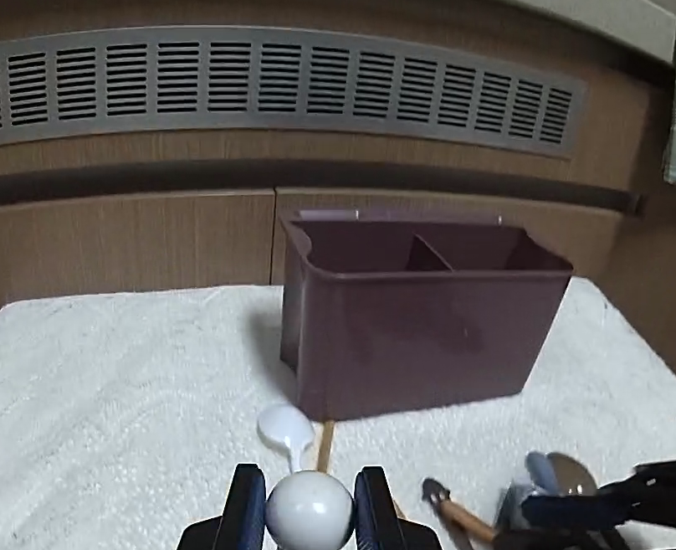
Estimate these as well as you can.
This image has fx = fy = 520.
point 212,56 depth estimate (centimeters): 34.6
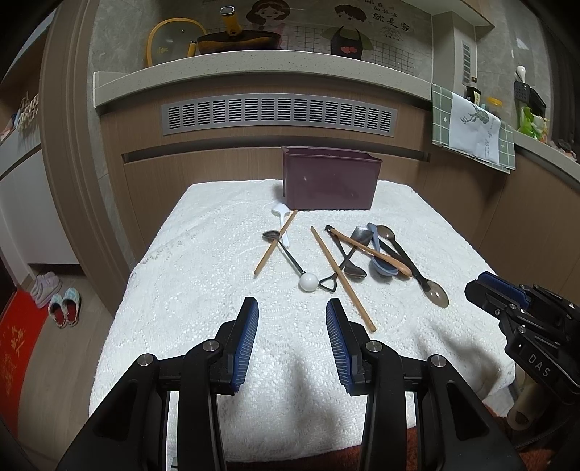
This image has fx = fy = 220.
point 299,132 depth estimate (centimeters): 48.4
